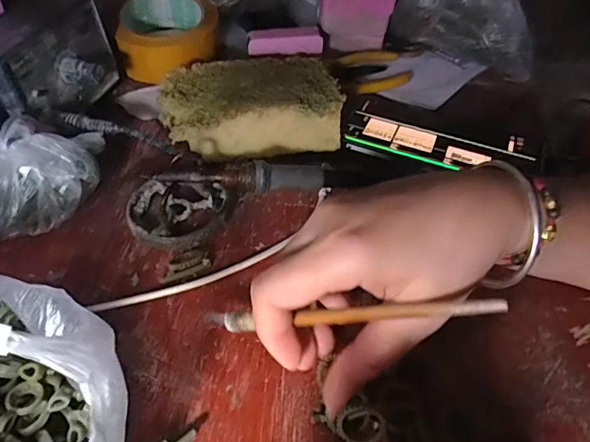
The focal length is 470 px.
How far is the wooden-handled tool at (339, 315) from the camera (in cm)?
22.2
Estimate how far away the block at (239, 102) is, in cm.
38.8
